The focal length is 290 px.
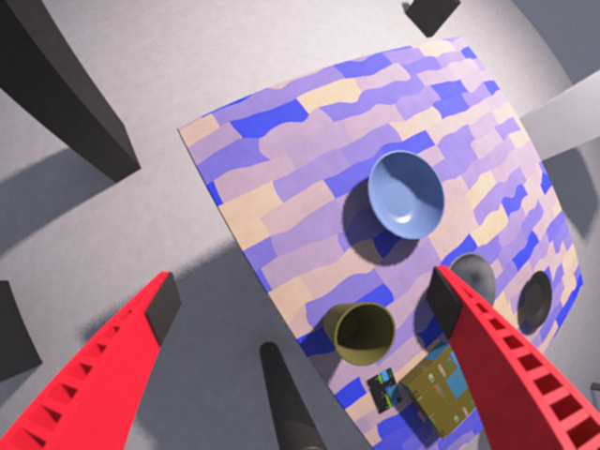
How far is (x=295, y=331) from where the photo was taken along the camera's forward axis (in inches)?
17.68

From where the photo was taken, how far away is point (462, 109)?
0.603m

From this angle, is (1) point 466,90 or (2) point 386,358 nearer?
(2) point 386,358

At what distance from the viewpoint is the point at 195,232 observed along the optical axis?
122.0cm

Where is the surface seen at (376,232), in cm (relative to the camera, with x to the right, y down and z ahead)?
(13.7, 1.3, 50.2)

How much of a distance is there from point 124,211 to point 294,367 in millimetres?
1073

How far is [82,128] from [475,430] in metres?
1.425

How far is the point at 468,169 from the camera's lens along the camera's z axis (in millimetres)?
572

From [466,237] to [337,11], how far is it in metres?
1.843

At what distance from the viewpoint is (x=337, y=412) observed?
3.940ft

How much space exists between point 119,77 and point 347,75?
1423 mm

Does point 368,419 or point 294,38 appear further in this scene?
point 294,38

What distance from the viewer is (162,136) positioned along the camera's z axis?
125.5 cm

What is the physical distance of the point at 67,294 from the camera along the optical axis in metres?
1.045

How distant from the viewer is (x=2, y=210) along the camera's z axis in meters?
1.005

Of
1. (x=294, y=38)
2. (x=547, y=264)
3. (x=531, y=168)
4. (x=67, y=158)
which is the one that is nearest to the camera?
(x=547, y=264)

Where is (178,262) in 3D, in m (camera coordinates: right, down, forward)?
(-0.536, 0.168, 1.185)

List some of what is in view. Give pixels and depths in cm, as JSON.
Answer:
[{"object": "cup", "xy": [360, 331], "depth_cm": 44.9}, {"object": "bowl", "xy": [406, 194], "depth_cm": 52.2}, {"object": "card", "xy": [384, 390], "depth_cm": 45.8}, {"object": "plate", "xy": [538, 299], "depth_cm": 56.4}, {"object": "box", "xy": [440, 390], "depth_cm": 44.4}]
